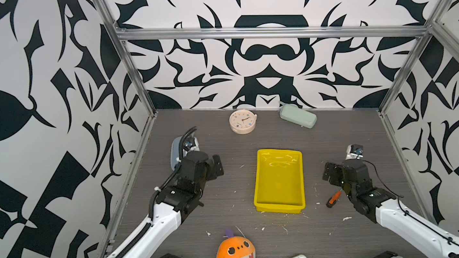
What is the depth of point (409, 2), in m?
0.880
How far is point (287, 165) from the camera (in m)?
1.031
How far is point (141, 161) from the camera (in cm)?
106.9
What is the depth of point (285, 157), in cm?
103.8
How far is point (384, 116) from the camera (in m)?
1.275
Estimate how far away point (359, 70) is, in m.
1.122
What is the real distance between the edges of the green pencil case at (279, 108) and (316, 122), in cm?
19.9
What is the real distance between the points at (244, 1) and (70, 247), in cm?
97.9
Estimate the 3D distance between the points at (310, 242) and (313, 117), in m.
0.571
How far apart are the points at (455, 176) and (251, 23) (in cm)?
90.3
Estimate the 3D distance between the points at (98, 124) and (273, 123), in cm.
71.1
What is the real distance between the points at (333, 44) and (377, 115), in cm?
45.7
